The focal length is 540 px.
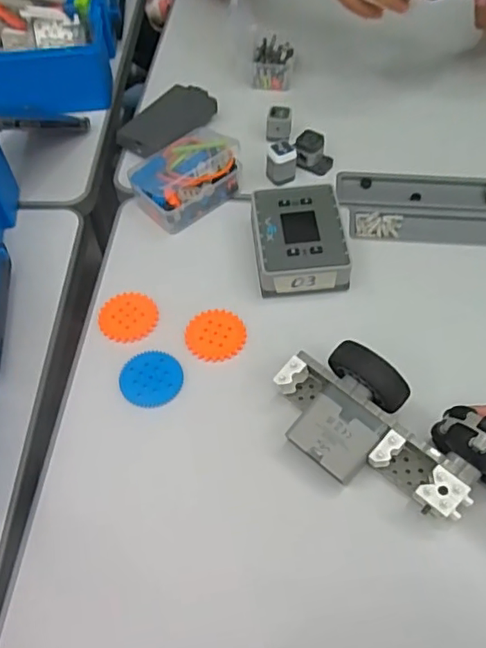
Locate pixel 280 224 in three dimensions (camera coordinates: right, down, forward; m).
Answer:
(0.032, -0.083, 0.491)

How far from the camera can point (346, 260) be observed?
0.466m

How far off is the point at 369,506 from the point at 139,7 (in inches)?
28.98

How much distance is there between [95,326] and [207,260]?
0.392 ft

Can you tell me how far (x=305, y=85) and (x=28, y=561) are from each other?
2.009 ft

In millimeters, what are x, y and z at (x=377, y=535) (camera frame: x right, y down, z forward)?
(93, 146, 355)

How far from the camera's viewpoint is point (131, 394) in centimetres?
42.6

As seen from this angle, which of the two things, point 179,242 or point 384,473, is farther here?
point 179,242

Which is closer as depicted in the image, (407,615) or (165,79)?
(407,615)

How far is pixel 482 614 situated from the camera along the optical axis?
323mm

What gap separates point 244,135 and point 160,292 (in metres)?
0.236

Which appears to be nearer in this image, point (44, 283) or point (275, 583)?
point (275, 583)

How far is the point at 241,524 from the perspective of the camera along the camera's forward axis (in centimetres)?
36.0

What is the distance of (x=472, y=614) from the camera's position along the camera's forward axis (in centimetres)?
32.3

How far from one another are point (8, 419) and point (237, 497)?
0.635 ft

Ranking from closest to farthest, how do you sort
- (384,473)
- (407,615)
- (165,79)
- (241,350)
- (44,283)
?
(407,615), (384,473), (241,350), (44,283), (165,79)

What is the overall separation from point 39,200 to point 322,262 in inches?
11.88

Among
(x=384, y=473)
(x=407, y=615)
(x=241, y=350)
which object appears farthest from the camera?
(x=241, y=350)

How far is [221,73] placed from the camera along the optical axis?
687 millimetres

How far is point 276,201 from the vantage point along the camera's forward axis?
50.8 cm

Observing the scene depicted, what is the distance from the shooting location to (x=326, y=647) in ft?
1.052

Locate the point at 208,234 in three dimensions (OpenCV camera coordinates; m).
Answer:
(-0.033, -0.080, 0.531)

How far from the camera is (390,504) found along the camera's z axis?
1.205ft
